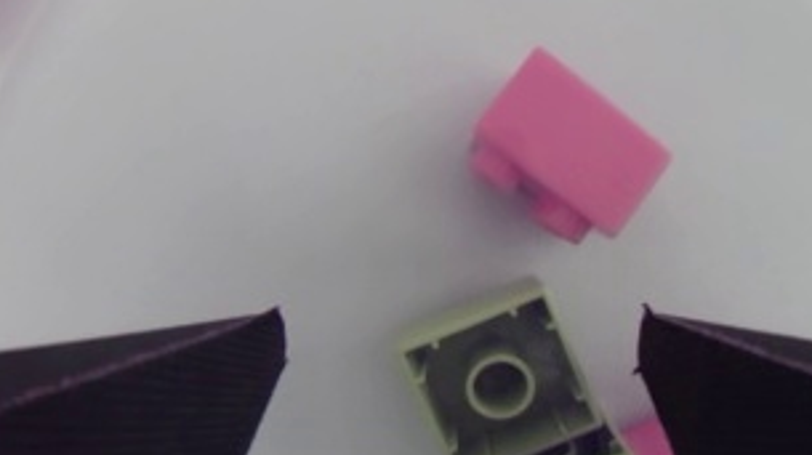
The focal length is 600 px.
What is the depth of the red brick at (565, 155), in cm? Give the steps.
True size ≈ 3.1 cm
Edge pixels: (495, 100), (635, 210)
Size in pixels = √((635 − 495)² + (210 − 100)²) = 178 px
Distance from the camera = focal length × true size ÷ size in pixels = 600 × 3.1 ÷ 178 = 10.4 cm
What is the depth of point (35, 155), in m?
0.132
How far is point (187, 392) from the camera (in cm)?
7.2
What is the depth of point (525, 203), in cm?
13.2
